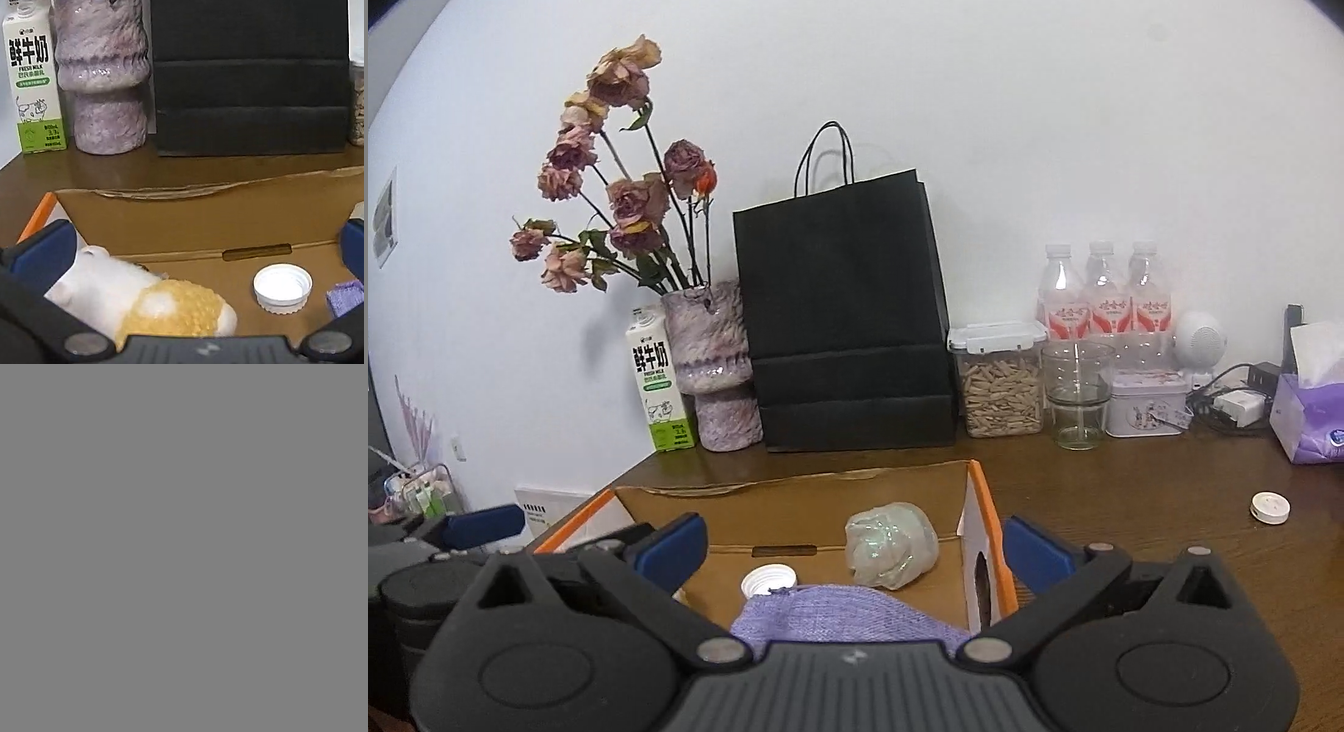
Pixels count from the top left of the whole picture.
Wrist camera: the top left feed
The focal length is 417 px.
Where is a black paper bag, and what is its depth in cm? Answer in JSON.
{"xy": [248, 25], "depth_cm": 51.6}
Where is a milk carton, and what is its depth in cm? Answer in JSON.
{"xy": [33, 80], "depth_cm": 56.9}
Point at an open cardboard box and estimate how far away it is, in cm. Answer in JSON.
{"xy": [190, 221], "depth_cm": 32.9}
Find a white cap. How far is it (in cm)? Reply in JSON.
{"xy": [282, 291], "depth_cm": 27.0}
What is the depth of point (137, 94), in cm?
58.1
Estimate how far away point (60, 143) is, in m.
0.60
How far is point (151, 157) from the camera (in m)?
0.57
